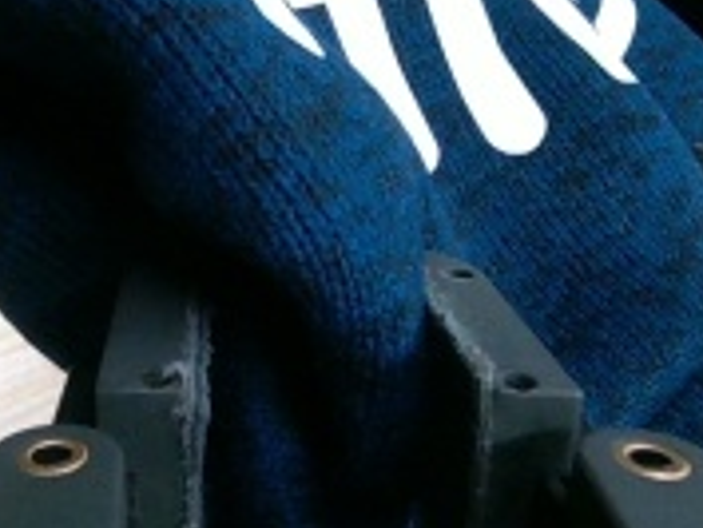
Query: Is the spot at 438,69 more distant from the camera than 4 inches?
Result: Yes
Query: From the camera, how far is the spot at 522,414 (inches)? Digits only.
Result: 3.0
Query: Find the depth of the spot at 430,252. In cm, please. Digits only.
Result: 10.8
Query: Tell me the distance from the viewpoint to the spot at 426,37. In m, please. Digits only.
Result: 0.151
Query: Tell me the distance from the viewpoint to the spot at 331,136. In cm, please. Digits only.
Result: 8.7
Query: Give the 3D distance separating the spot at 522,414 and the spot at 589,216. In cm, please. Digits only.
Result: 7.7
